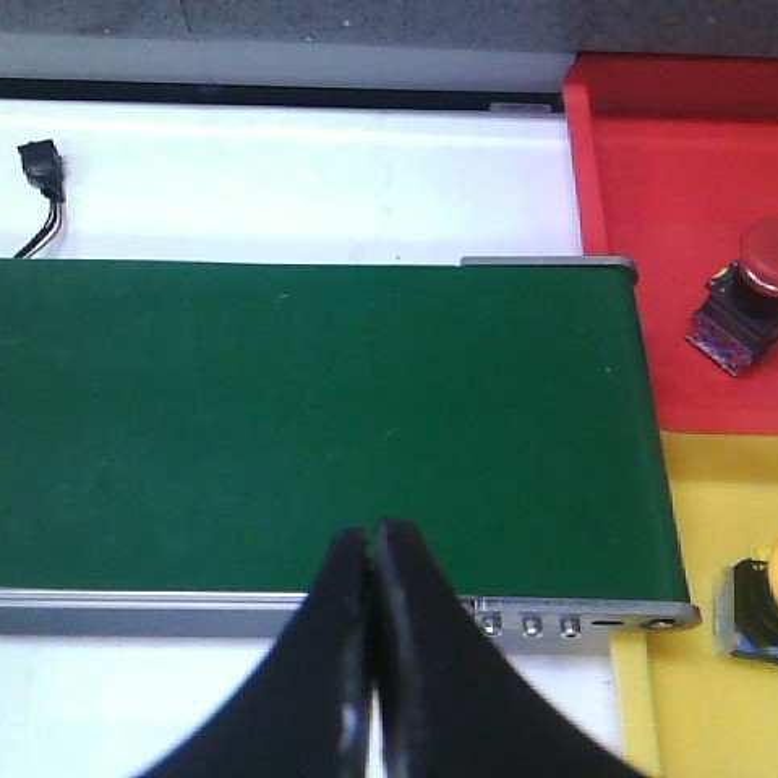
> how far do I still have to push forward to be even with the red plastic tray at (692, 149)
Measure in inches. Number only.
16.0
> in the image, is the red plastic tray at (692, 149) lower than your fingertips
no
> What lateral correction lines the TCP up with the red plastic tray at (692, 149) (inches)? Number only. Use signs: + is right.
+7.5
